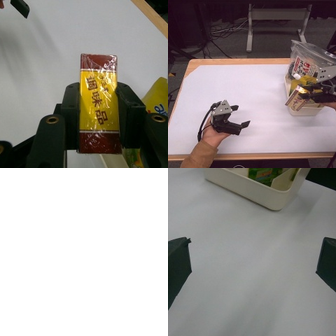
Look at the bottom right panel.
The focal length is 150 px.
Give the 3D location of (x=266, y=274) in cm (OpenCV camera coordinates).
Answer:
(2.0, 3.3, 22.1)

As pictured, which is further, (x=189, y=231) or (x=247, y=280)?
(x=189, y=231)

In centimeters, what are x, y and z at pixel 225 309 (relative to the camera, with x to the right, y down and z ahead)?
(-3.1, 6.9, 17.9)

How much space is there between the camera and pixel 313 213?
35.1cm

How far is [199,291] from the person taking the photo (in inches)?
7.36

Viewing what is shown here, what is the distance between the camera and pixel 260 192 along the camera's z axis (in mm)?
302

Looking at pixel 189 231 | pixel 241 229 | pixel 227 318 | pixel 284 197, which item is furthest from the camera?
pixel 284 197

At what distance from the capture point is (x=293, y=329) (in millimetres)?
178

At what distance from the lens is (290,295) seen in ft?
0.68

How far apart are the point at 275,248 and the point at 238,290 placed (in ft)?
0.34

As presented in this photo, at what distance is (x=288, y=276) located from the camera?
0.23 meters

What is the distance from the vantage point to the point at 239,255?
236 mm

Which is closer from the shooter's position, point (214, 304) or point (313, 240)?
point (214, 304)

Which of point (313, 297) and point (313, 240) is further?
point (313, 240)

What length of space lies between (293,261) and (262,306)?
95 millimetres

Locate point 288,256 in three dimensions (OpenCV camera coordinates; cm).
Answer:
(6.0, 0.7, 25.2)

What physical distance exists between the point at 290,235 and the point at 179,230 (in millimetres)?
197

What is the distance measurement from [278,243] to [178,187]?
0.26m

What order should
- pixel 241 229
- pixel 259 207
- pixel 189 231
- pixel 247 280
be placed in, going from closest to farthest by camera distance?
pixel 247 280
pixel 189 231
pixel 241 229
pixel 259 207

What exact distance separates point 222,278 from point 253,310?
0.06m

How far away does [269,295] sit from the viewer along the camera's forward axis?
0.20 metres

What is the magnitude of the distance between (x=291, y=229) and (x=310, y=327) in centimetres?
17.6

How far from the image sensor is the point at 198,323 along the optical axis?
164 millimetres
